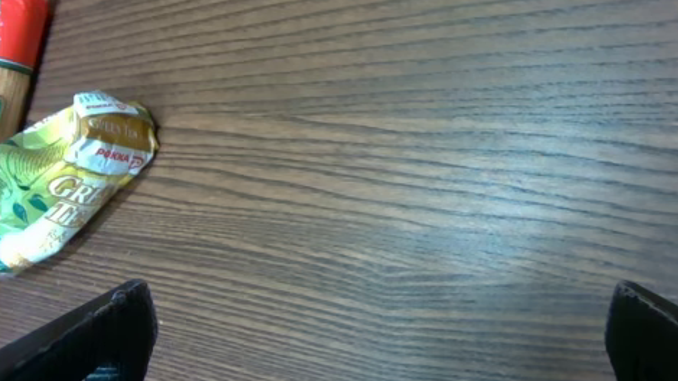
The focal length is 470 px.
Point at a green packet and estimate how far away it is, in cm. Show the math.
Position in the image: (12, 204)
Edge pixels: (6, 142), (67, 240)
Apparent size = √((67 − 6)² + (240 − 142)²) = 115 px
Physical size ≈ 6.3 cm
Depth = focal length × physical size ÷ apparent size = 470 × 6.3 ÷ 115 = 25.7 cm
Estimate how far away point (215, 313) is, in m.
0.25
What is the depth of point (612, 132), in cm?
20.8
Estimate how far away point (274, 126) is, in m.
0.26
